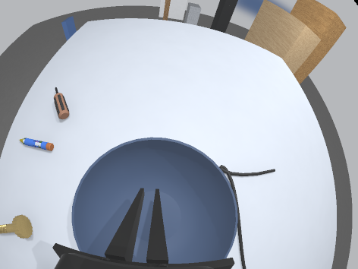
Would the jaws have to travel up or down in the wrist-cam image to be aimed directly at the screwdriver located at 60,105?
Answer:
up
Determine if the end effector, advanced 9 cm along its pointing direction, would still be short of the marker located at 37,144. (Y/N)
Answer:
N
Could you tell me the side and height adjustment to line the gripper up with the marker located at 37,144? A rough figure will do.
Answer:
left: 21 cm; up: 5 cm
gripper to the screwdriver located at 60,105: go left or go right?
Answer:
left
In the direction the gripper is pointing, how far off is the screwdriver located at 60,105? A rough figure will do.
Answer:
approx. 8 cm
